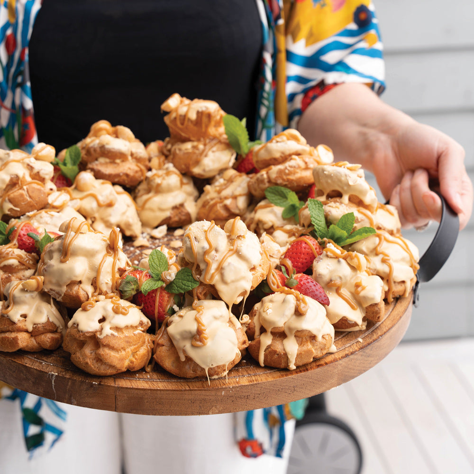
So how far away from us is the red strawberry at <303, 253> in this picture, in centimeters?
The camera is 60.5 centimeters from the red strawberry at <303, 253>.
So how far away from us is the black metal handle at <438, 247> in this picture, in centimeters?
The camera is 64.7 centimeters from the black metal handle at <438, 247>.
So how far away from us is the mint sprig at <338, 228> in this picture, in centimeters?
The camera is 61.6 centimeters from the mint sprig at <338, 228>.
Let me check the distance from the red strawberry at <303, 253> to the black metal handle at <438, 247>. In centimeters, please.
About 12.2 centimeters, straight-line.
